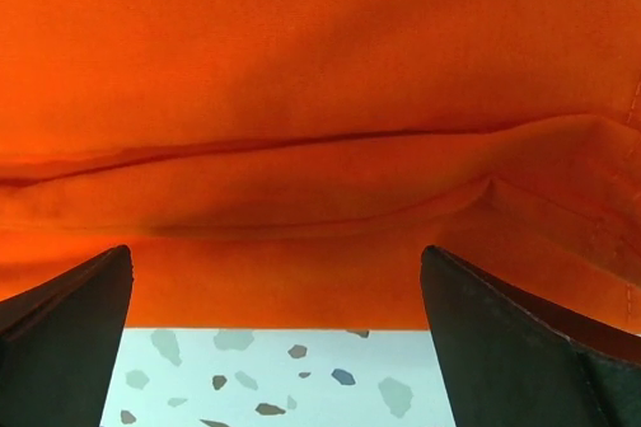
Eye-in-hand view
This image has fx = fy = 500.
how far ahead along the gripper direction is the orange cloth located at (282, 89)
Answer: 3.3cm.
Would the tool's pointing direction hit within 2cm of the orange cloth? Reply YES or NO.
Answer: NO.
